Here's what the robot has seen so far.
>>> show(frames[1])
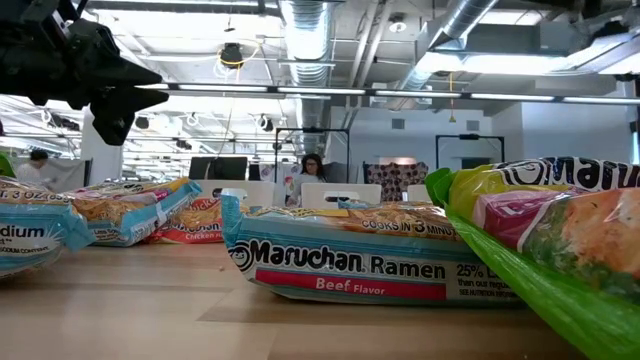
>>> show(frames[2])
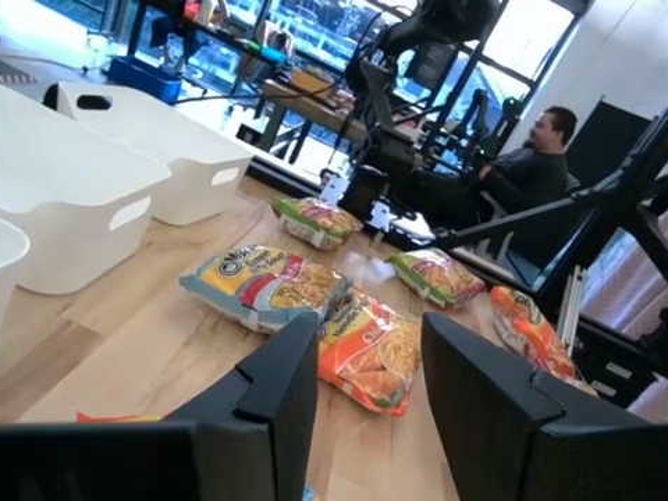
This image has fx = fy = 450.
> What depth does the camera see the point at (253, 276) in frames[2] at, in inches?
15.6 in
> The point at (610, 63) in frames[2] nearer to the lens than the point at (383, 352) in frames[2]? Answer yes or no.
no
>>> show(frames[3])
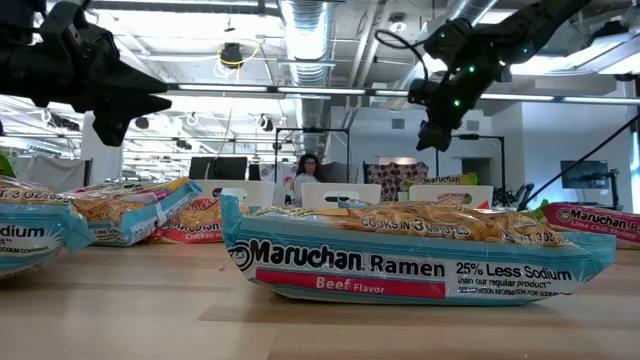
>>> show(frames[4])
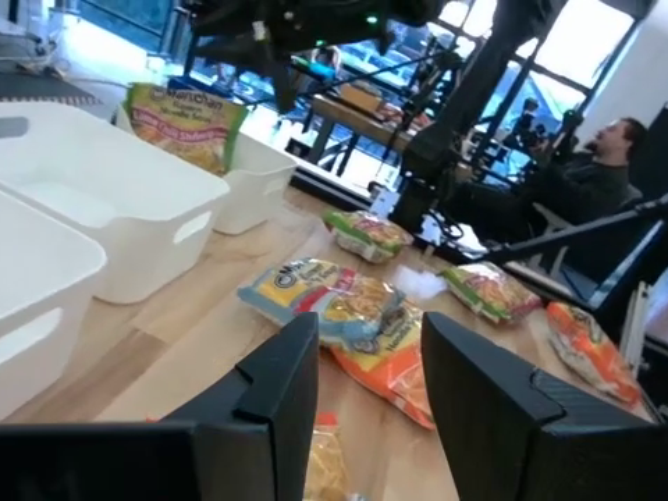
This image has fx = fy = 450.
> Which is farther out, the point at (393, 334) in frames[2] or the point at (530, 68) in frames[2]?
the point at (530, 68) in frames[2]
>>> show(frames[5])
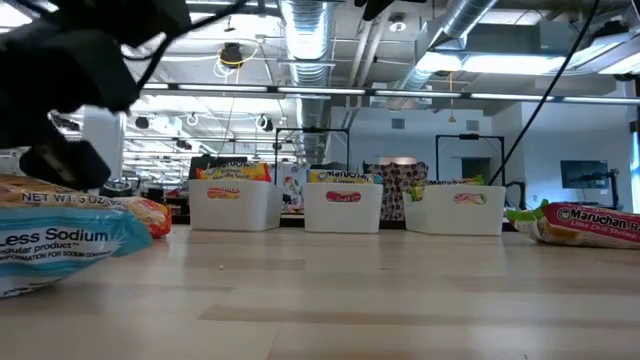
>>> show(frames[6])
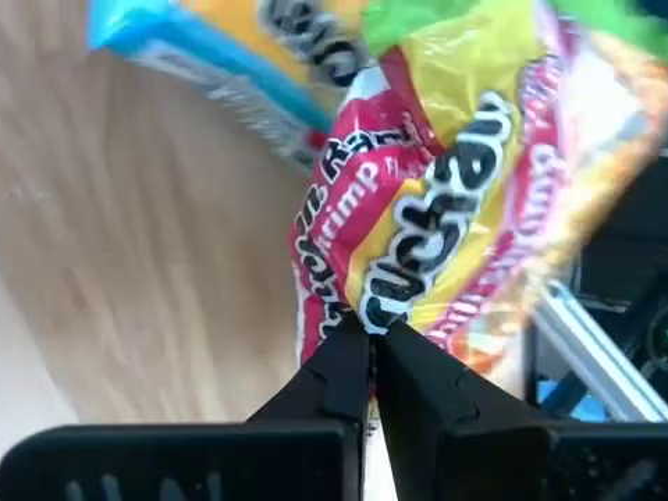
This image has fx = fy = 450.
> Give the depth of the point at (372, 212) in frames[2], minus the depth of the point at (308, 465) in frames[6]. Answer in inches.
29.9 in
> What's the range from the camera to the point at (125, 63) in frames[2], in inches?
133.9 in
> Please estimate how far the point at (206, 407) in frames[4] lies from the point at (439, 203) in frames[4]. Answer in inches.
29.2 in
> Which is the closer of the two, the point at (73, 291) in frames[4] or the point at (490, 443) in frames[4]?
the point at (490, 443) in frames[4]
